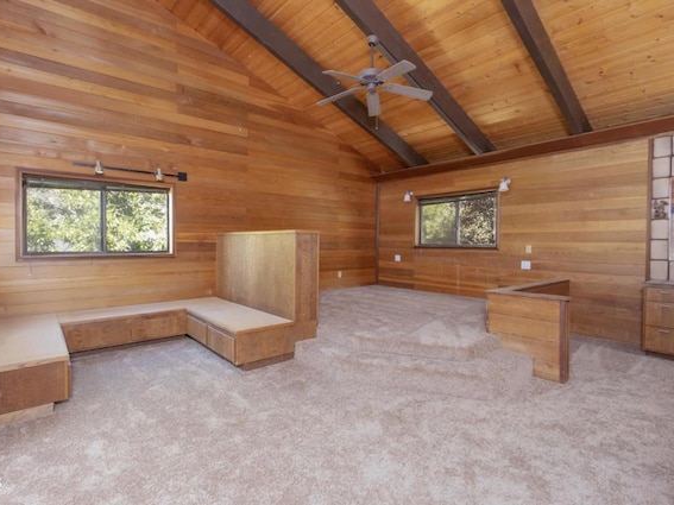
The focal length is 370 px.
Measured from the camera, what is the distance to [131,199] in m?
4.70

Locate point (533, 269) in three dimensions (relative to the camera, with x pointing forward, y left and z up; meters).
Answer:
(5.24, -2.79, -0.24)

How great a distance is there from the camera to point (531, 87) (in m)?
4.46

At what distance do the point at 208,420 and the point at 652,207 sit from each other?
5.12 m

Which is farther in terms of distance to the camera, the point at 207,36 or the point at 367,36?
the point at 207,36

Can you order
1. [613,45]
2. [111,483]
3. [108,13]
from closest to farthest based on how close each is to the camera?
[111,483]
[613,45]
[108,13]

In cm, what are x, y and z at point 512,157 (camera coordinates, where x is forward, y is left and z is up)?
(537, -256, 139)

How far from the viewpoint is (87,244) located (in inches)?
173

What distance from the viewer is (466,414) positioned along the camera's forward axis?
2.70m

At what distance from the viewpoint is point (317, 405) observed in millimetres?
2791

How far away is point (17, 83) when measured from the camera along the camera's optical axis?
3871 millimetres

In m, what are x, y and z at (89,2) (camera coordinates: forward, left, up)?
(4.28, 2.93, 2.96)

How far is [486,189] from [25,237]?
240 inches

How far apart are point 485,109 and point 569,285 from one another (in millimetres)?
2598

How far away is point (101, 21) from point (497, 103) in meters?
5.05

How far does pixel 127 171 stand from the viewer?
4.53m

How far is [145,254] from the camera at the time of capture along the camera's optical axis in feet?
15.5

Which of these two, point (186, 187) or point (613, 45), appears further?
point (186, 187)

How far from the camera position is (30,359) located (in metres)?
2.58

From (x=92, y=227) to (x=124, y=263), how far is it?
557mm

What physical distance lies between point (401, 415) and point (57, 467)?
2.12m

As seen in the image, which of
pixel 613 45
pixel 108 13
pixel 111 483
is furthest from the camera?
pixel 108 13

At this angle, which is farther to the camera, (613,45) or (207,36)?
(207,36)
